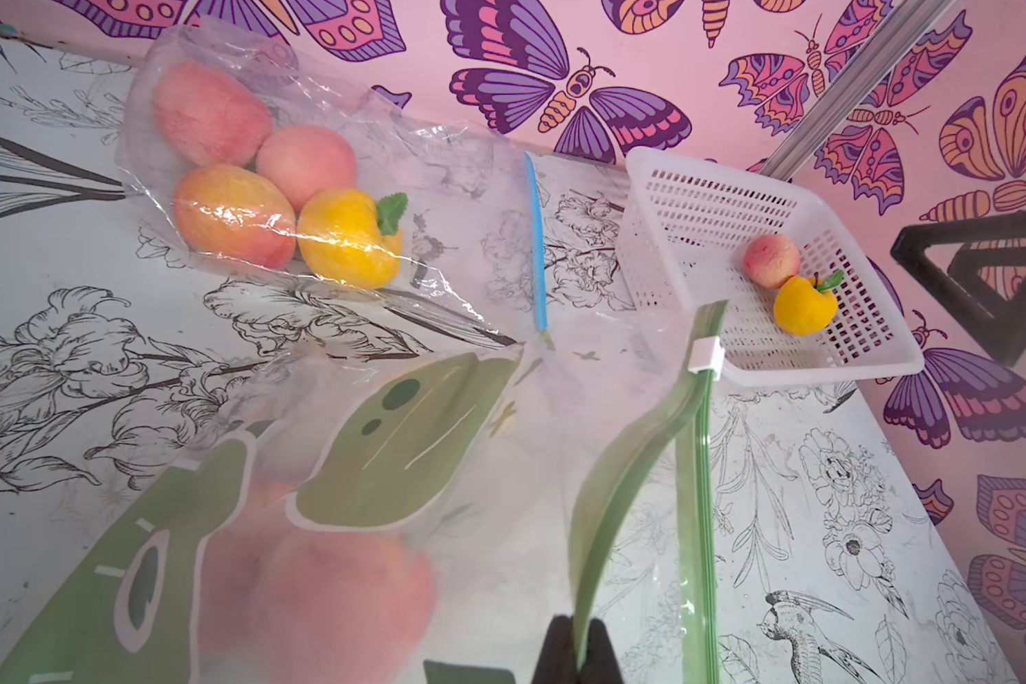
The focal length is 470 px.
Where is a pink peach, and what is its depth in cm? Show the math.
Pixel: (304, 160)
Edge pixels: (290, 126), (317, 191)
Size in pixels = sqrt((317 - 290)**2 + (191 - 126)**2) = 70 px
Physical size ~ 5.5 cm
Depth = focal length * physical size / size in pixels = 470 * 5.5 / 70 = 36.9 cm
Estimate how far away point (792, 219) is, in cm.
64.1
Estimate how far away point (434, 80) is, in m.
0.506
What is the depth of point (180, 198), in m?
0.293
